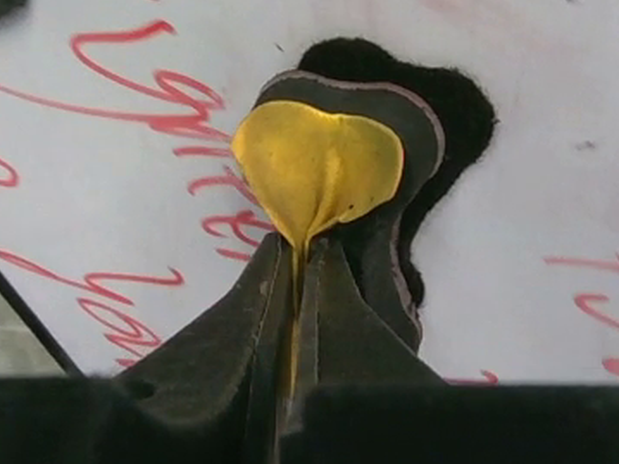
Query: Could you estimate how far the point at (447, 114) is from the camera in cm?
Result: 13.9 centimeters
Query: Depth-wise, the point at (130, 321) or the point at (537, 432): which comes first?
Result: the point at (537, 432)
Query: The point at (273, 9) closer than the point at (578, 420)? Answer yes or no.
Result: no
